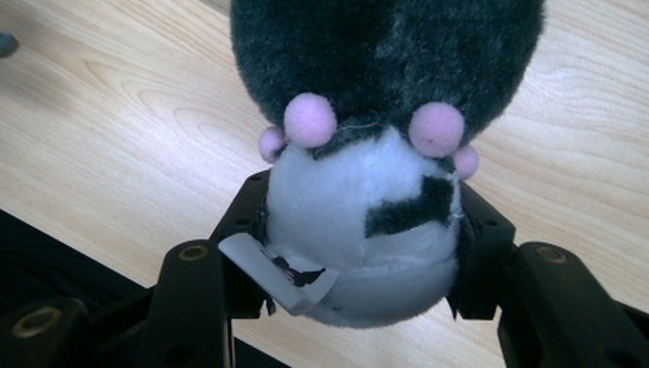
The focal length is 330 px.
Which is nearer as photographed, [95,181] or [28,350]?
[28,350]

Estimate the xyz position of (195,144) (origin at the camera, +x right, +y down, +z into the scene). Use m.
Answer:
(-0.096, -0.029, 0.249)

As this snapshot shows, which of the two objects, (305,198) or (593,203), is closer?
(305,198)

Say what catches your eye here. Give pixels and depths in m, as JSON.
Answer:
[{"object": "plush toy", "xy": [352, 192], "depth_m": 0.062}]

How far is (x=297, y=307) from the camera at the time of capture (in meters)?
0.065

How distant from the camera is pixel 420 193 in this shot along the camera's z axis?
6.4 cm

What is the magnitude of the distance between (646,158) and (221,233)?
0.289 meters

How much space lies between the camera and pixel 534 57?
223 millimetres

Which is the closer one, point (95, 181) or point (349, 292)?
point (349, 292)

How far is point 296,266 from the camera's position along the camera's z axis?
7.3 centimetres

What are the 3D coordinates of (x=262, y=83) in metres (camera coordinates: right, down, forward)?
(-0.012, -0.020, 0.066)

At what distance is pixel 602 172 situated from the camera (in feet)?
0.755

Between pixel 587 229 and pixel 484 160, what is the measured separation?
8.9 centimetres

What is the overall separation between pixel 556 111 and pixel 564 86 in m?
0.017

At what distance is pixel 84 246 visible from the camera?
0.268 metres

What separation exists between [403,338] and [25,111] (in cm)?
34.2

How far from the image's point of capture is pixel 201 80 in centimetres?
24.2

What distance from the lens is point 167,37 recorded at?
0.786 feet
